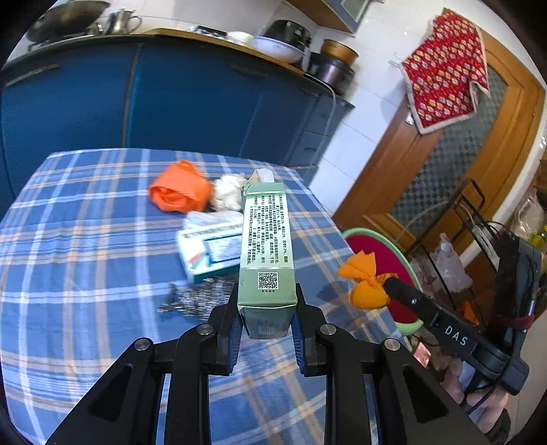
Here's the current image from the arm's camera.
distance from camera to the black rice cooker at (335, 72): 0.859 metres
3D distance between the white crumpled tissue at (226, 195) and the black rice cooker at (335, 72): 1.107 metres
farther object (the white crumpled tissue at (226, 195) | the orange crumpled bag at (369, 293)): the white crumpled tissue
